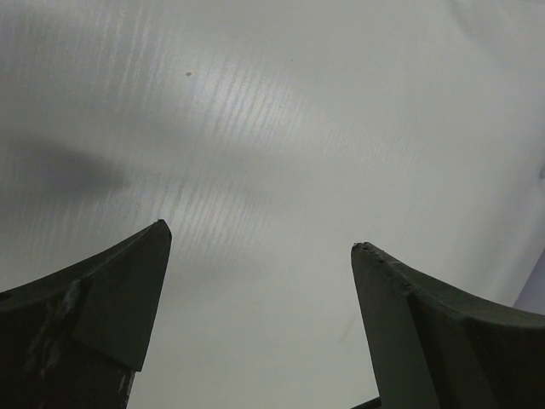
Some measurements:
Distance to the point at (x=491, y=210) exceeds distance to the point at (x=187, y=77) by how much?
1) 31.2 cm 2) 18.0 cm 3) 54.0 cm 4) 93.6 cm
1
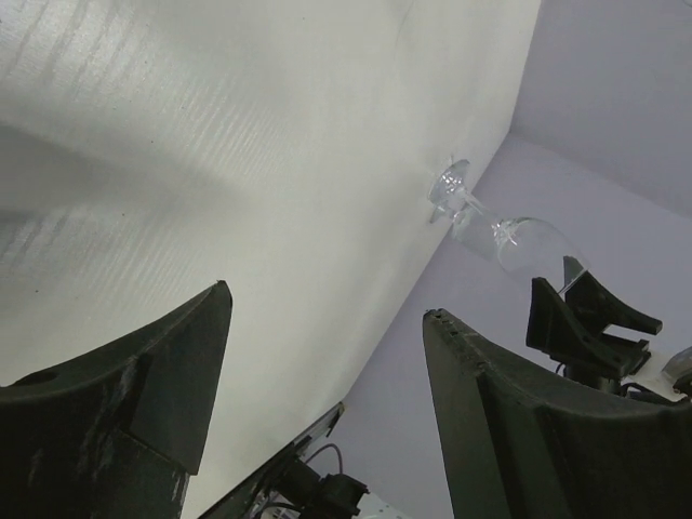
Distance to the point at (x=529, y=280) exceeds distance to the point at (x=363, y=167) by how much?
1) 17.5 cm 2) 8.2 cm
1
